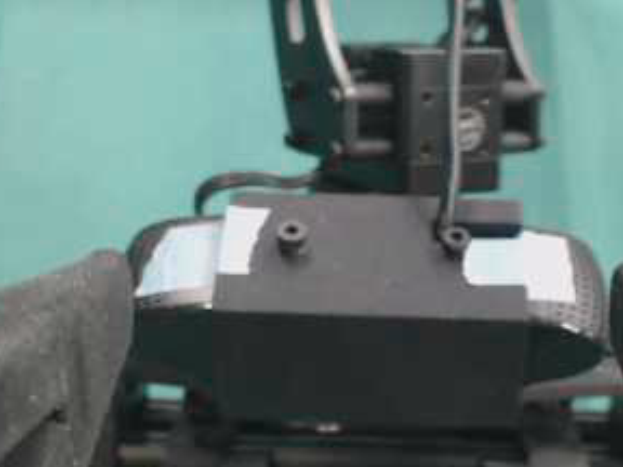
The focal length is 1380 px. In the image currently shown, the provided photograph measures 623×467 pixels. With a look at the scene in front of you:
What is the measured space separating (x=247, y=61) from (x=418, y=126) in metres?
0.30

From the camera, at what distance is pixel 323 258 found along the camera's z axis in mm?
252

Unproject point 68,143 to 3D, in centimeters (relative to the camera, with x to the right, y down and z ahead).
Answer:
(-9.7, -3.6, 55.5)

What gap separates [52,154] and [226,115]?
0.233 ft

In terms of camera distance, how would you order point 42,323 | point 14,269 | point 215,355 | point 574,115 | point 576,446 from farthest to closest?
point 574,115 > point 14,269 > point 576,446 > point 215,355 > point 42,323

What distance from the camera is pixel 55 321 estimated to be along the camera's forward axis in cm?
13.3

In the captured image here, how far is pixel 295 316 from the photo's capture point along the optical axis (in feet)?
0.80

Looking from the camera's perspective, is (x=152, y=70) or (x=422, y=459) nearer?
(x=422, y=459)

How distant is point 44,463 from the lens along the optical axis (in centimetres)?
14.0

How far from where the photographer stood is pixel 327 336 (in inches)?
9.70

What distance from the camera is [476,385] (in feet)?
0.82

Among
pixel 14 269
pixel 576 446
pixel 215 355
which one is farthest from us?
pixel 14 269

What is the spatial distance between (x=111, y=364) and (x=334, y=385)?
101mm

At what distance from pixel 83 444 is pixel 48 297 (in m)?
0.02

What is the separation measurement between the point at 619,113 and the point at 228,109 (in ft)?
0.53

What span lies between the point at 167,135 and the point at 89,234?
0.187ft

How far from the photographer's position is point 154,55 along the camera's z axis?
1.918 ft

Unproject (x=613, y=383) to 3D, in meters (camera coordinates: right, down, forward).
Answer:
(0.061, 0.031, 0.278)

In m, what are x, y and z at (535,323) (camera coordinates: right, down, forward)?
(0.040, 0.016, 0.242)

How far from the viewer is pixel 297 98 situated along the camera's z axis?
321 mm

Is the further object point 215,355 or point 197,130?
point 197,130

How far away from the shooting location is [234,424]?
0.923 ft
